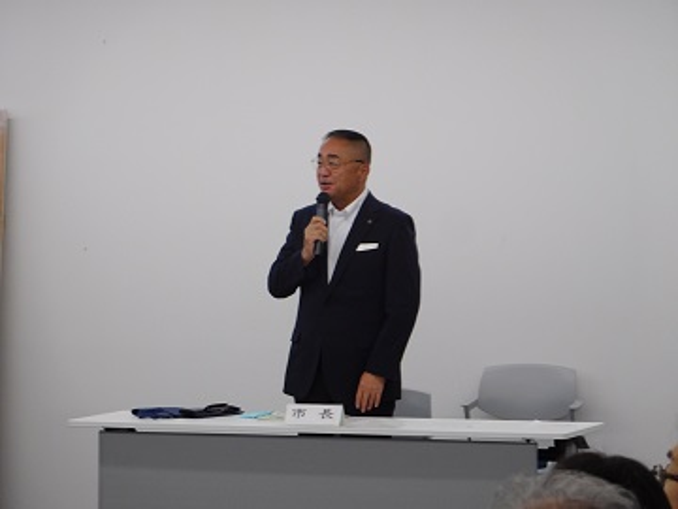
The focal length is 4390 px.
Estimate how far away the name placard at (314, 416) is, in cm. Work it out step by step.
Opposite edges: (285, 414), (343, 415)
Physical span ~ 20.7 cm
Apparent span = sqrt((343 - 285)**2 + (415 - 414)**2) = 58 px
Distance from the camera = focal length * physical span / apparent span = 4390 * 20.7 / 58 = 1566.8 cm
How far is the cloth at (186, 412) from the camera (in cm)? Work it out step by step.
Opposite edges: (133, 415), (241, 409)
Physical span ~ 39.0 cm
Apparent span = sqrt((241 - 133)**2 + (415 - 409)**2) = 108 px
Distance from the camera = focal length * physical span / apparent span = 4390 * 39.0 / 108 = 1585.3 cm
